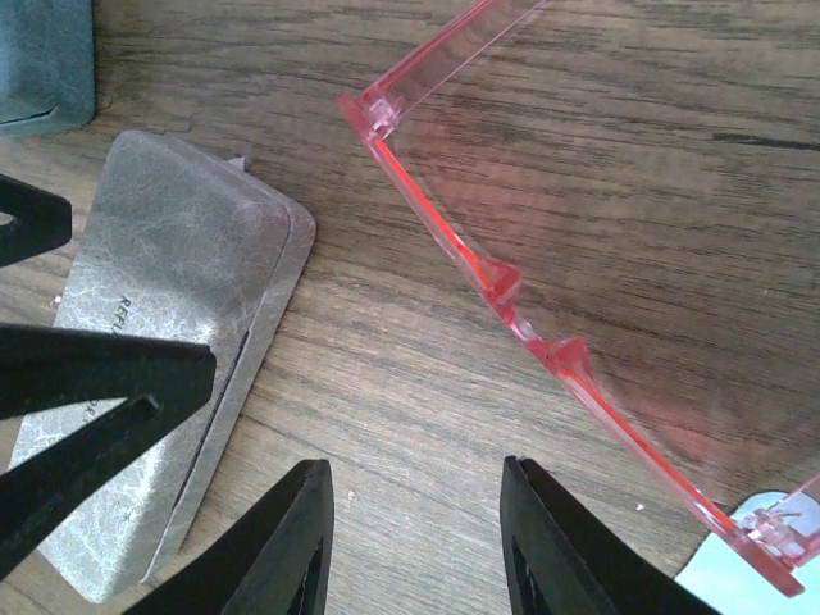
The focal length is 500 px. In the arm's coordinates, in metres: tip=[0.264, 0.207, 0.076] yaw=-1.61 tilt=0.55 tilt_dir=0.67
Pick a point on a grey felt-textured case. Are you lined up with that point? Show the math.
Grey felt-textured case: pixel (46, 35)
Going straight down, the gripper lands at: (492, 413)
Error right in the picture ≈ -0.164 m
Error up in the picture ≈ 0.135 m
Picture right, in the arm's axes = (cos(yaw), sin(yaw)) = (cos(-1.61), sin(-1.61)) = (-0.039, -0.999)
Picture up, in the arm's axes = (-sin(yaw), cos(yaw)) = (0.999, -0.039)
Move = error right × picture right + error up × picture up = -0.164 × (-0.039, -0.999) + 0.135 × (0.999, -0.039) = (0.141, 0.159) m
New position = tip + move = (0.264, 0.207) + (0.141, 0.159) = (0.405, 0.366) m
Distance to move = √(0.141² + 0.159²) = 0.213 m
Lined up (within 0.02 m)? 0.213 ≥ 0.02, so no
